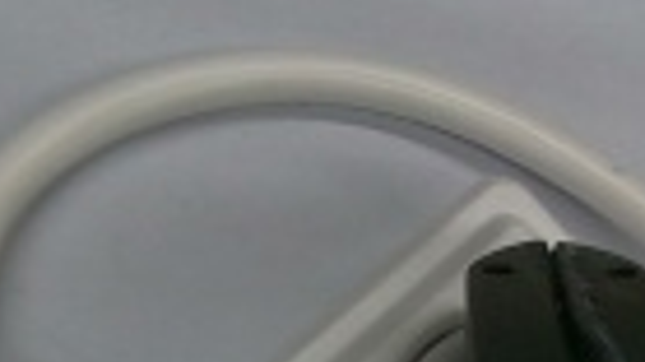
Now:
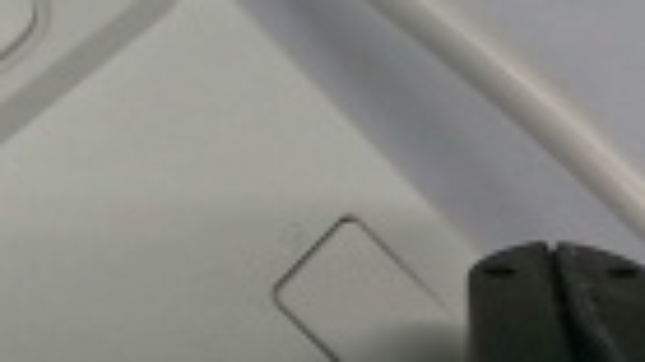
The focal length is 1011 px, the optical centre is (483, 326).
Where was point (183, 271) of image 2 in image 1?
out of view
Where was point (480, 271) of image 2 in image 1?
on the gripper
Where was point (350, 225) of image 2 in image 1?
out of view
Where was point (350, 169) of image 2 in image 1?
out of view
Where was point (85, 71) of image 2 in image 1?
out of view
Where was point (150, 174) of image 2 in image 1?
out of view
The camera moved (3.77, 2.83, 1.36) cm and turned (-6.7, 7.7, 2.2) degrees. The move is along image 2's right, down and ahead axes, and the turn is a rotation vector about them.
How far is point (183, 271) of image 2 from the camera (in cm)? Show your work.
Same point in image 1: out of view, so can't triangulate
Estimated depth ≈ 10.2 cm
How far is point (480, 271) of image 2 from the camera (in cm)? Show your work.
Same point in image 1: it moves with the camera, so can't triangulate
Estimated depth ≈ 11.2 cm
